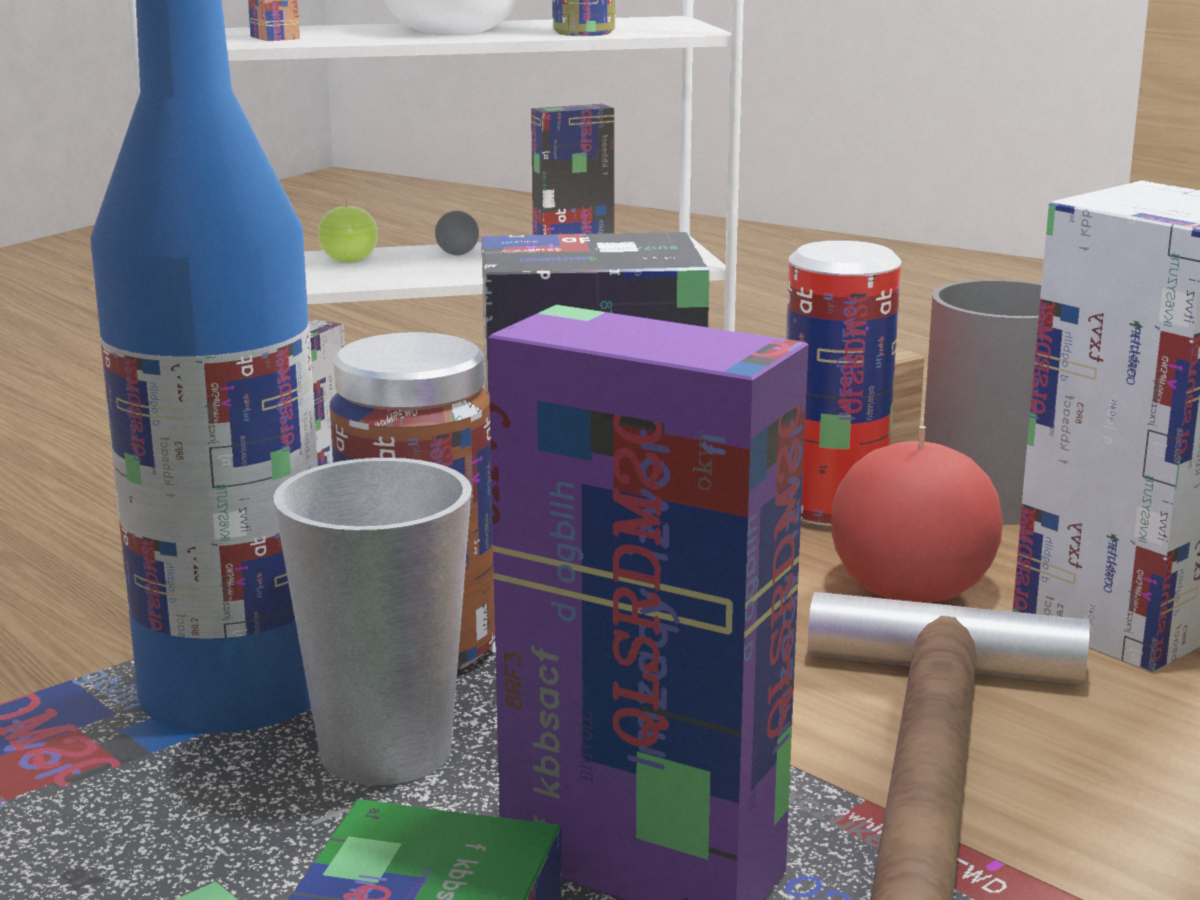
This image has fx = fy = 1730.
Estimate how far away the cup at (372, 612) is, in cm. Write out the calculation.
Physical span ≈ 11.9 cm
Edges: (372, 458), (372, 784)
Span in pixels = 784 - 458 = 326 px
Depth = focal length · physical span / span in pixels = 1730 · 11.9 / 326 = 63.2 cm
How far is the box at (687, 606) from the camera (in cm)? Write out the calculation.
Physical span ≈ 9.4 cm
Edges: (494, 598), (796, 611)
Span in pixels = √((796 - 494)² + (611 - 598)²) = 302 px
Depth = focal length · physical span / span in pixels = 1730 · 9.4 / 302 = 53.8 cm
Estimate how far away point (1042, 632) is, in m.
0.687
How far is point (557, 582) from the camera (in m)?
0.532
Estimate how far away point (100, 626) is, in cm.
236.5
